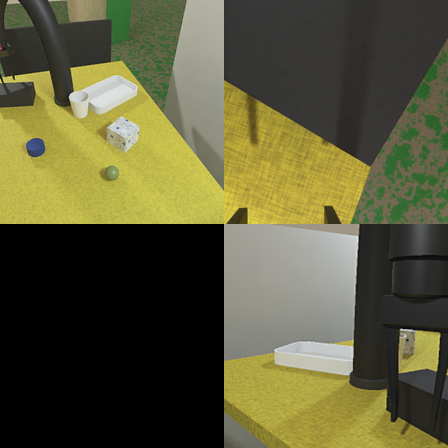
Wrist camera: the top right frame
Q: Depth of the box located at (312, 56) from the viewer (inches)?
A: About 4.8 inches.
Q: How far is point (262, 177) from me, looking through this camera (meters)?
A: About 0.179 meters.
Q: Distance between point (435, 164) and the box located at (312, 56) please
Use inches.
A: About 37.6 inches.
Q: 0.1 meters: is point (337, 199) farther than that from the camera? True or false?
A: True.
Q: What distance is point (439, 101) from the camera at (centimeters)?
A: About 97.1 centimeters.
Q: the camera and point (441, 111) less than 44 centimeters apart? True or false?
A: False.
